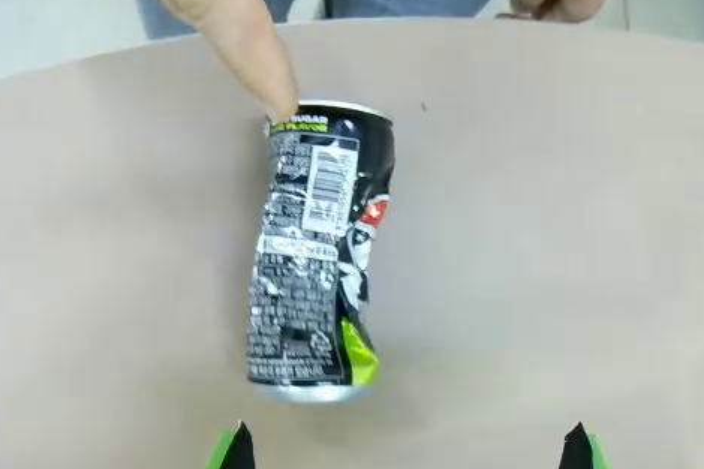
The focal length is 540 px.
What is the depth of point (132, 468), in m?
0.224
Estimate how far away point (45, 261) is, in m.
0.210
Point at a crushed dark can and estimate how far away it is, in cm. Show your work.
Location: (310, 352)
Opposite edges: (309, 402), (330, 102)
Apparent size = √((330 - 309)² + (402 - 102)²) = 301 px
Real size ≈ 11.1 cm
Depth = focal length · real size / apparent size = 540 · 11.1 / 301 = 19.9 cm
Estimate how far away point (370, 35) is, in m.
0.238
